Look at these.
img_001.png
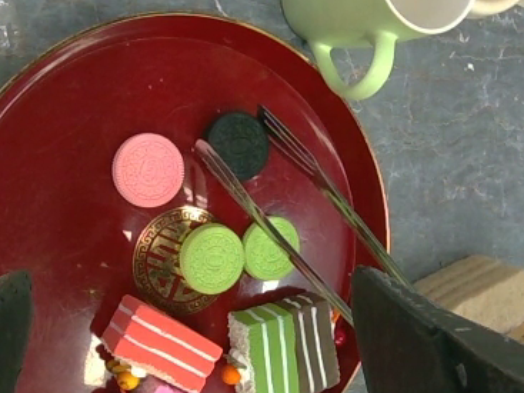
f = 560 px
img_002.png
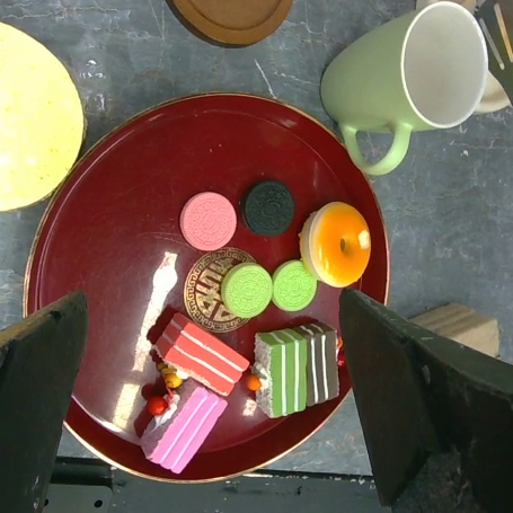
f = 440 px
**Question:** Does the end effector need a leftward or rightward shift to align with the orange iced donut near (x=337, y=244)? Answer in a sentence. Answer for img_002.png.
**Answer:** Relative to the gripper, the orange iced donut near (x=337, y=244) is on the right.

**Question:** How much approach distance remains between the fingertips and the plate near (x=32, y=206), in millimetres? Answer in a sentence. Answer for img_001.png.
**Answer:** The gripper's remaining advance to be level with the plate near (x=32, y=206) is 125 millimeters.

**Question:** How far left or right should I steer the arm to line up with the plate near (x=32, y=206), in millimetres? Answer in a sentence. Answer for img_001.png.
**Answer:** Measured left/right from the fingertips, the plate near (x=32, y=206) sits 91 millimeters to the left.

